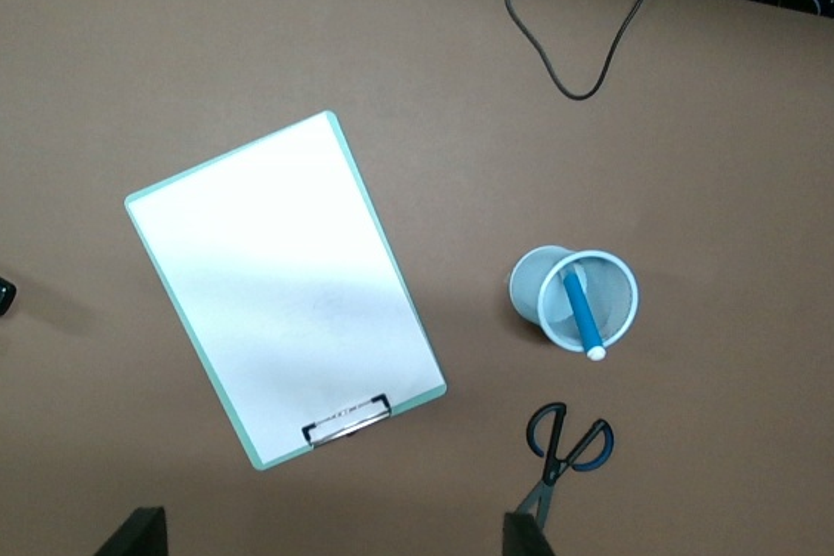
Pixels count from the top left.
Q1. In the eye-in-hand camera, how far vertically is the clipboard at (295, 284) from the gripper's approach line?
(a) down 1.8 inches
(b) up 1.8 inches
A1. b

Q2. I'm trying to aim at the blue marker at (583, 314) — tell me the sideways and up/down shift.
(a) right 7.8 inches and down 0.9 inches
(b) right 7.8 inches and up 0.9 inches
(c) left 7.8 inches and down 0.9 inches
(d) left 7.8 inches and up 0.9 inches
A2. b

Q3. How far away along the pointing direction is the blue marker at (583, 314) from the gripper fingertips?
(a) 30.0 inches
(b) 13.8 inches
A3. b

